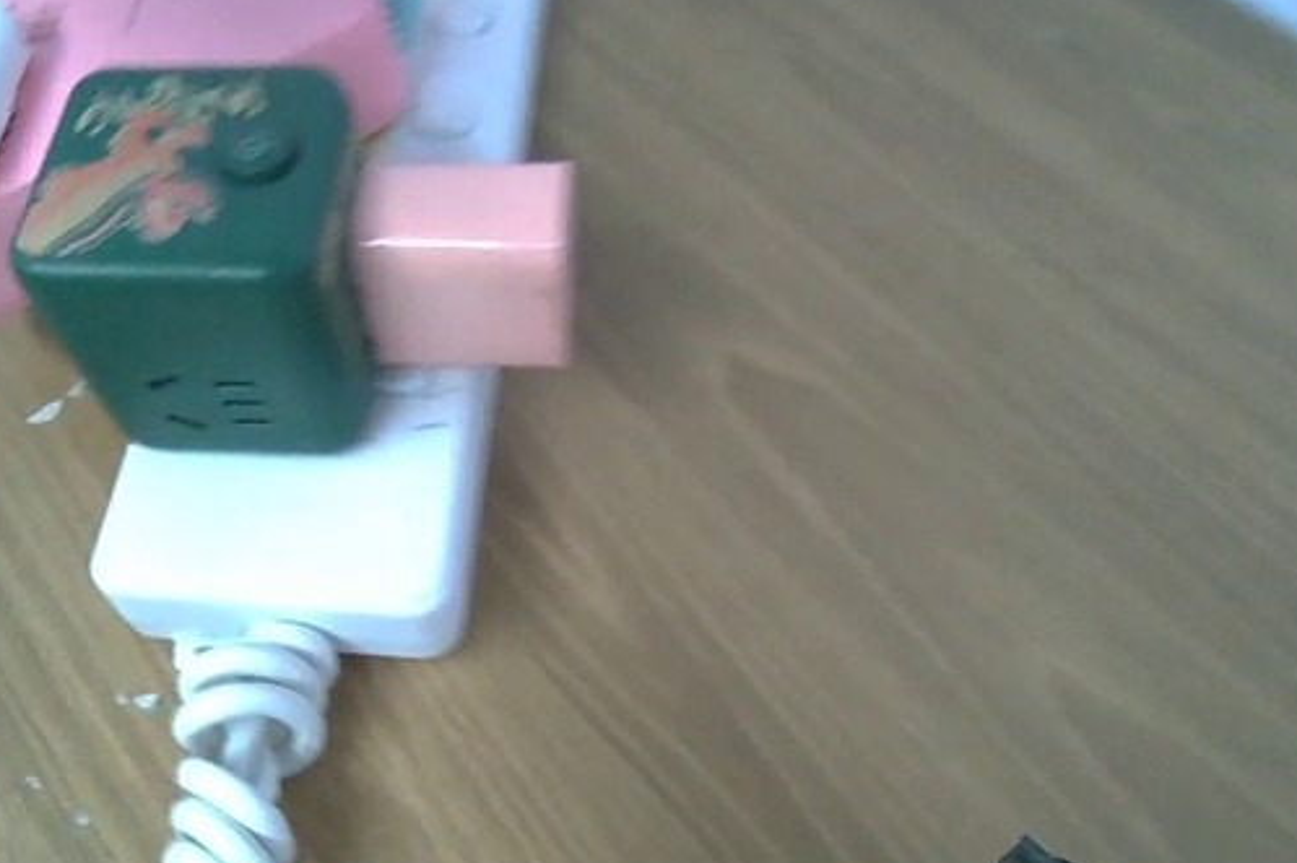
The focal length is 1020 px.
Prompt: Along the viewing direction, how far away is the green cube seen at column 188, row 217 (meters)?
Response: 0.178 m, roughly.

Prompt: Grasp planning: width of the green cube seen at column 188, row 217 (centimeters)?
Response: About 5.8 cm across.

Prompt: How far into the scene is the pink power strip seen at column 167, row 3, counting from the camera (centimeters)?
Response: The camera is 25.3 cm from the pink power strip seen at column 167, row 3.

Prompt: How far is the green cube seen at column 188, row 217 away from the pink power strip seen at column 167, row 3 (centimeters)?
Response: Best guess: 11.4 cm.

